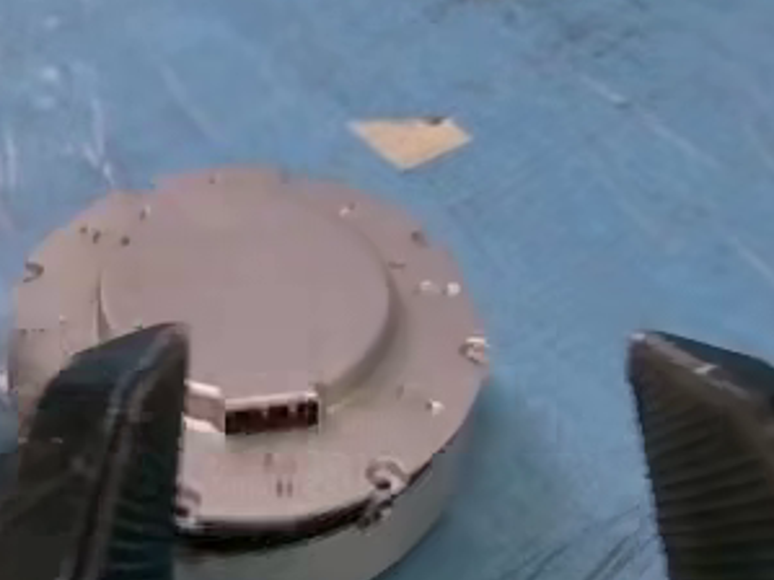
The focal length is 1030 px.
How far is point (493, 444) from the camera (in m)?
0.223
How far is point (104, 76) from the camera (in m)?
0.331
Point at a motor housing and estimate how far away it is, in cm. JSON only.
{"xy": [249, 379], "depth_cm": 17.9}
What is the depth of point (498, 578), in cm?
20.2
